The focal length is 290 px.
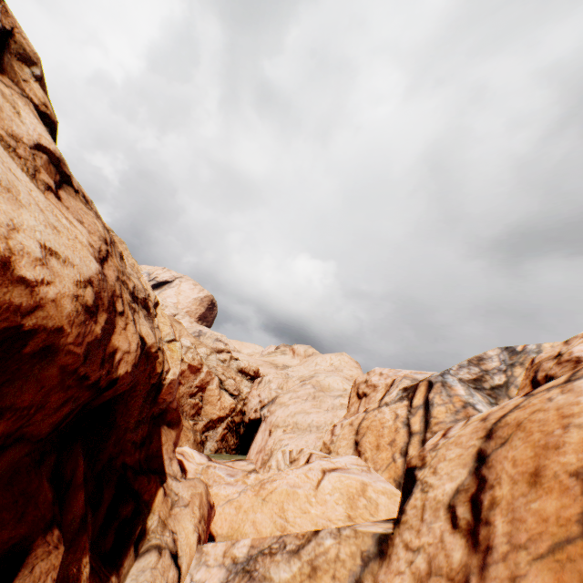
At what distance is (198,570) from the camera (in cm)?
913

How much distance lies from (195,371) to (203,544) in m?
20.5

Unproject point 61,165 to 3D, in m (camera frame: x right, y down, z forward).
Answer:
(-5.98, -3.28, 7.57)

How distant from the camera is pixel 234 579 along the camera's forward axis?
827 centimetres

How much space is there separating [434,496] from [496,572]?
9.42 ft

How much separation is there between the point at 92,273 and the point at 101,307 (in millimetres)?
766

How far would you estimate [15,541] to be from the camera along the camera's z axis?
180 inches

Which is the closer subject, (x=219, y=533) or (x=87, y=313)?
(x=87, y=313)

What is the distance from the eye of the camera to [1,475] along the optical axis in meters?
4.70

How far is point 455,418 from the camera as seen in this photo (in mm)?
13797

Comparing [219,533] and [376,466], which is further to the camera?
[376,466]

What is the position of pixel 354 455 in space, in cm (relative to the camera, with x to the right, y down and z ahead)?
(388, 1001, 1784)

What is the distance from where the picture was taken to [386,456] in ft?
51.5

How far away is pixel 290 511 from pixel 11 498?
39.4 feet

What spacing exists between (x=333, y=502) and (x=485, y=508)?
9.62m

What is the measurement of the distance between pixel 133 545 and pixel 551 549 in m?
9.81

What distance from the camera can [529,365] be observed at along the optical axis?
41.9 feet

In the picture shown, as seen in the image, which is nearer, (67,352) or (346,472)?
(67,352)

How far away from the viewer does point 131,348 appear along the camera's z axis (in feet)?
25.3

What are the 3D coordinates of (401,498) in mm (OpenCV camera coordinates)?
(3210, 6060, 8523)

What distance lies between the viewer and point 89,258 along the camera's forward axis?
6645 mm

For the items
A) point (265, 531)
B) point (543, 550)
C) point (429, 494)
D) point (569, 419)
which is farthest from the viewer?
point (265, 531)

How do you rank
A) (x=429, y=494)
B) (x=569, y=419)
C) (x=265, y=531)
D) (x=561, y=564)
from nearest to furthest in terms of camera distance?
1. (x=561, y=564)
2. (x=569, y=419)
3. (x=429, y=494)
4. (x=265, y=531)
